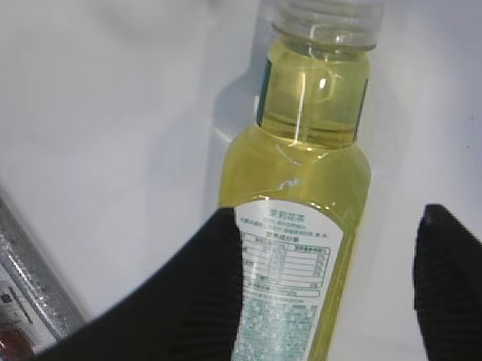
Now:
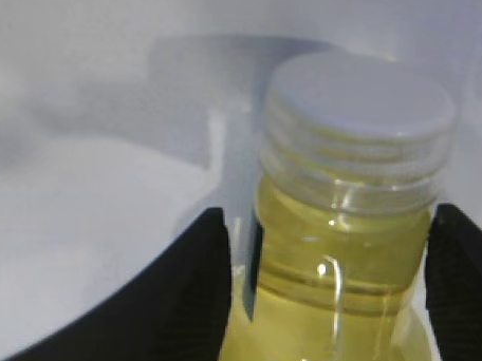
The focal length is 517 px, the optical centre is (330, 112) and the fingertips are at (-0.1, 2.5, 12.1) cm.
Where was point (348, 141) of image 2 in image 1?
[319, 1]
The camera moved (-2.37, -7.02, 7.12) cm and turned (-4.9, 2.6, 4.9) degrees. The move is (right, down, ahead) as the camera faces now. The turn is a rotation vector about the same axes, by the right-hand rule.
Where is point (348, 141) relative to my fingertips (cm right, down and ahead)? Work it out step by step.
In image 1: (319, 1)
Lens distortion: small
Corrected for the turn = (319, 1) rotated by (4.9, -2.6, -4.9) degrees = (283, -44)
Parallax in y = -44 − 141 = -185 px
Pixels from centre = -44 − 112 = -156 px
Depth = (focal length × move down − pixels from centre × move ahead) ÷ parallax = (517 × (-7.02) − (-156) × 7.12) ÷ (-185) = (-3629.34 − (-1110.72)) ÷ (-185) = -2518.62 ÷ (-185) = 13.6 cm
Right of the camera = (x − centre x) × depth ÷ focal length = (348 − 330) × 13.6 ÷ 517 = 0.5 cm
Down from the camera = (y − centre y) × depth ÷ focal length = (141 − 112) × 13.6 ÷ 517 = 0.8 cm
Offset = (right, down, depth) − fingertips = (0.5, 0.8, 13.6) − (-0.1, 2.5, 12.1) = (0.6, -1.7, 1.5) cm
Would closing now pinch that exact spot? no
